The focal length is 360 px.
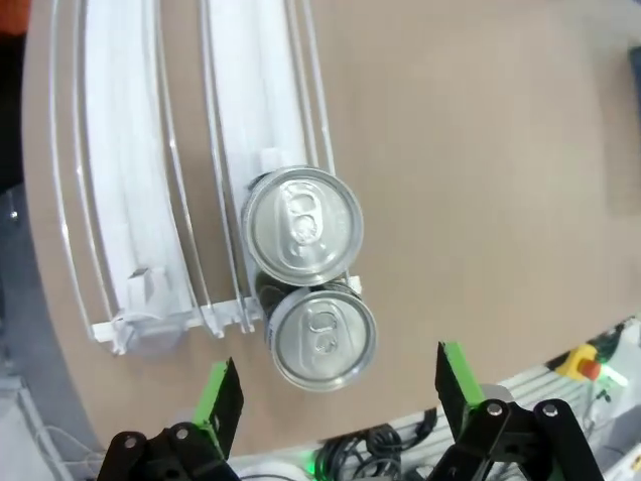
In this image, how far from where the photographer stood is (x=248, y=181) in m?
0.30

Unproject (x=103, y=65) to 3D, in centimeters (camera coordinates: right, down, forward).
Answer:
(-18.8, -15.4, 25.2)

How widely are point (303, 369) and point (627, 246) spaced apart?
565 mm

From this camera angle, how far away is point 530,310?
391mm

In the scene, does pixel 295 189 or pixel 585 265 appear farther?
pixel 585 265

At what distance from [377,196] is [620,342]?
30.26 inches

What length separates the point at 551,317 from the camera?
403 mm

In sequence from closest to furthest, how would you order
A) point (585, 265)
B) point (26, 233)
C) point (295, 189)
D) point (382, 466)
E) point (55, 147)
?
1. point (295, 189)
2. point (55, 147)
3. point (585, 265)
4. point (382, 466)
5. point (26, 233)

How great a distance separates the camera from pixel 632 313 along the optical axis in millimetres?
463

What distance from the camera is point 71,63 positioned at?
24.5cm

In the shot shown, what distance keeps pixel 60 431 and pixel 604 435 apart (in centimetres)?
202.1

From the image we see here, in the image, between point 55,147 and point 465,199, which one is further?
point 465,199

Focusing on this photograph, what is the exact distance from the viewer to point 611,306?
0.44 m

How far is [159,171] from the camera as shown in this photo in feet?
0.91

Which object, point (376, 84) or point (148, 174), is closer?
point (148, 174)

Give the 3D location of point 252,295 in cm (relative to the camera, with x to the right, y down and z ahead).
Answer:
(-5.9, 4.7, 30.8)

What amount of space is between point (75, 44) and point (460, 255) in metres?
0.43

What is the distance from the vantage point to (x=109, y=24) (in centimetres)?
24.7

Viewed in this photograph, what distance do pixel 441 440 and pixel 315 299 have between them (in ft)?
1.81

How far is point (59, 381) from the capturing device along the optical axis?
1113mm

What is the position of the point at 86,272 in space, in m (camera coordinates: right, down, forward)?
(-0.207, 0.026, 0.275)

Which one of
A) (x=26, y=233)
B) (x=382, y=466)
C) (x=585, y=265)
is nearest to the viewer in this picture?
(x=585, y=265)

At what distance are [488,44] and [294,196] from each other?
12.91 inches
